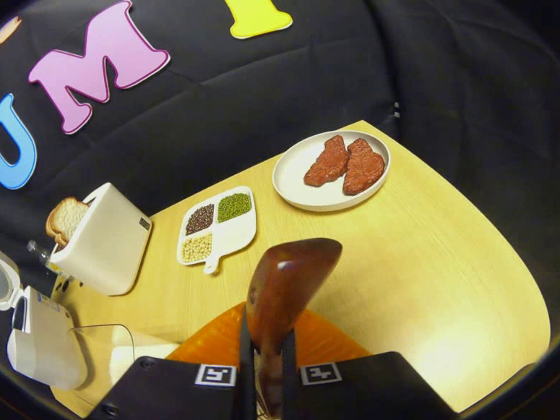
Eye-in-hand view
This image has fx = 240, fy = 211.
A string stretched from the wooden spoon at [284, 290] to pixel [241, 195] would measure 355mm.
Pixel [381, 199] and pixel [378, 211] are 23mm apart.
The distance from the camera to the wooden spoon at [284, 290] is 79mm.
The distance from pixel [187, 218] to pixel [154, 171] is 226mm.
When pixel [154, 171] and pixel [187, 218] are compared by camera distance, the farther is pixel [154, 171].
